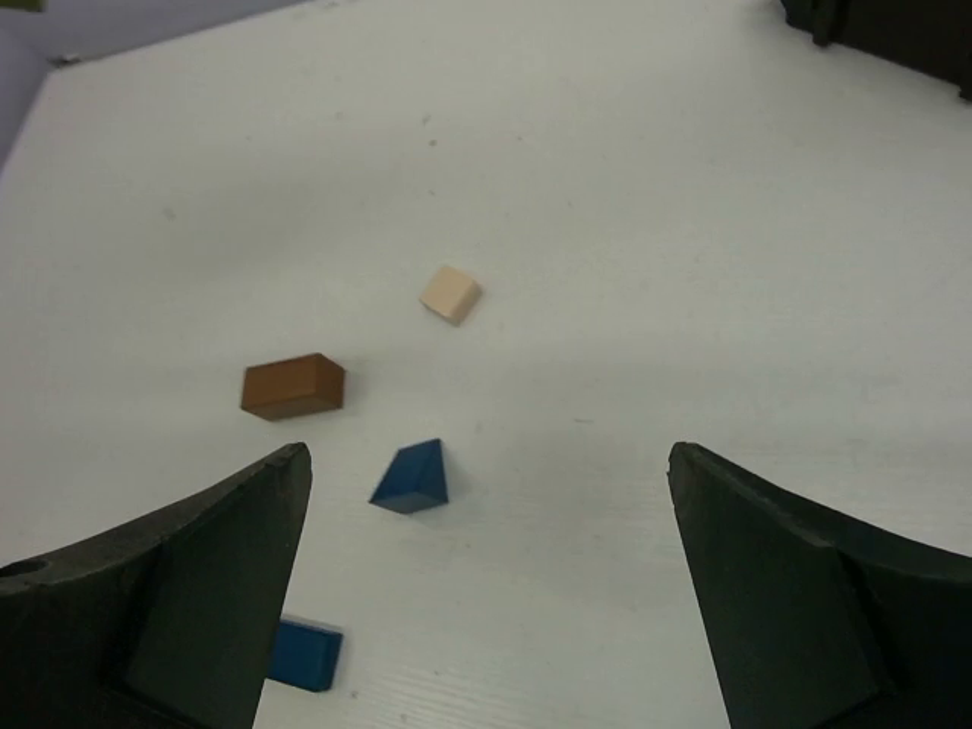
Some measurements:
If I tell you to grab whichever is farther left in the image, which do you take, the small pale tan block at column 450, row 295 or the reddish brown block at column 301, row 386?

the reddish brown block

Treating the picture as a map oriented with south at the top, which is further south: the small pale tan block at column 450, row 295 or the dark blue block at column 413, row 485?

the small pale tan block

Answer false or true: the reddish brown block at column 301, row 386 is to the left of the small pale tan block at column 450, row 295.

true

